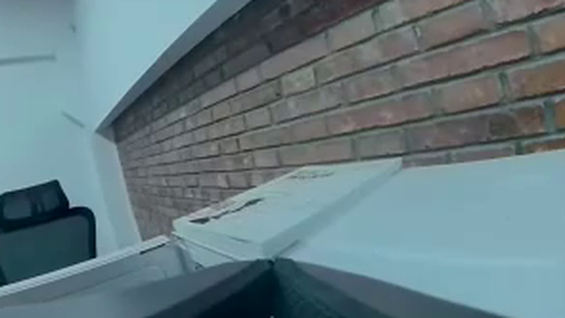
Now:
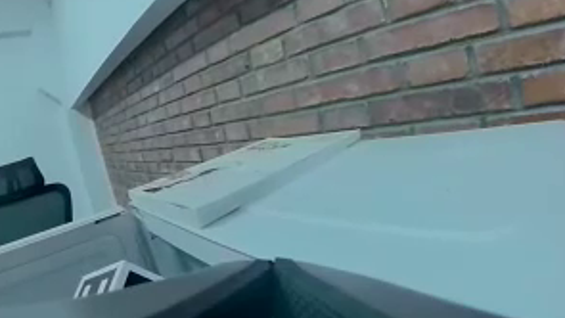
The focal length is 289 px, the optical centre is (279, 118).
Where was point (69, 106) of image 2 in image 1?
[93, 130]
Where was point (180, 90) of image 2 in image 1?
[208, 117]
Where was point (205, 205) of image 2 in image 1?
[268, 239]
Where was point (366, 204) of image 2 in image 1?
[429, 234]
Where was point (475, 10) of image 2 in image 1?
[507, 37]
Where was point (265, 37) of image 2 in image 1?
[296, 65]
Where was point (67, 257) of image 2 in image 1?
[111, 288]
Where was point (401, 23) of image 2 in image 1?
[434, 51]
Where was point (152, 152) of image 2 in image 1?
[177, 177]
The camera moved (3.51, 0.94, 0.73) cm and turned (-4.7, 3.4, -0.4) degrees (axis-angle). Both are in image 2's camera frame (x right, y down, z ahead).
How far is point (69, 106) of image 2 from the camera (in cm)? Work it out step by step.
Same point in image 1: (93, 130)
Lens distortion: too large to triangulate
Depth ≈ 208.7 cm
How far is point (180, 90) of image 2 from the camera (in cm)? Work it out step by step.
Same point in image 1: (208, 117)
Lens distortion: small
Corrected for the turn = (208, 117) rotated by (4.7, -3.4, 0.4) degrees = (189, 92)
Shift in x = 189 − 180 = 9 px, too small to triangulate
Depth ≈ 101.0 cm
